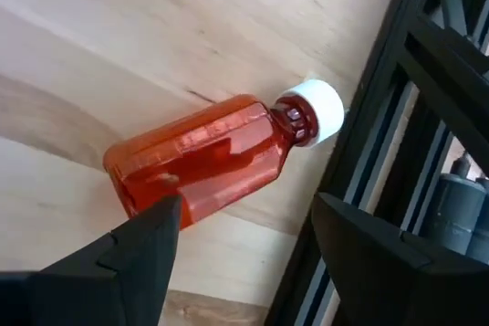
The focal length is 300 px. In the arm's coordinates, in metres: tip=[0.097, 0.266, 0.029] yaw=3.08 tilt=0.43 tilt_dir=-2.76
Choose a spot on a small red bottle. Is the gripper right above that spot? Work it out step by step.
Small red bottle: at (211, 157)
Spot straight below the gripper: (228, 194)
Gap right in the picture ≈ -0.008 m
Gap up in the picture ≈ 0.018 m
Picture right, in the arm's axes = (cos(yaw), sin(yaw)) = (cos(3.08), sin(3.08)) = (-0.998, 0.062)
Picture up, in the arm's axes = (-sin(yaw), cos(yaw)) = (-0.062, -0.998)
Move = gap right * picture right + gap up * picture up = -0.008 * (-0.998, 0.062) + 0.018 * (-0.062, -0.998) = (0.007, -0.018) m
New position = tip + move = (0.097, 0.266) + (0.007, -0.018) = (0.104, 0.248) m
Length of the move = sqrt(0.007^2 + (-0.018)^2) = 0.019 m
Lined up (within 0.02 m)? 0.019 < 0.02, so yes
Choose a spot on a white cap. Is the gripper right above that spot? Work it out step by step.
White cap: at (314, 89)
Spot straight below the gripper: (228, 194)
Gap right in the picture ≈ 0.047 m
Gap up in the picture ≈ 0.046 m
Picture right, in the arm's axes = (cos(yaw), sin(yaw)) = (cos(3.08), sin(3.08)) = (-0.998, 0.062)
Picture up, in the arm's axes = (-sin(yaw), cos(yaw)) = (-0.062, -0.998)
Move = gap right * picture right + gap up * picture up = 0.047 * (-0.998, 0.062) + 0.046 * (-0.062, -0.998) = (-0.050, -0.043) m
New position = tip + move = (0.097, 0.266) + (-0.050, -0.043) = (0.047, 0.223) m
Length of the move = sqrt((-0.050)^2 + (-0.043)^2) = 0.066 m
Lined up (within 0.02 m)? 0.066 >= 0.02, so no
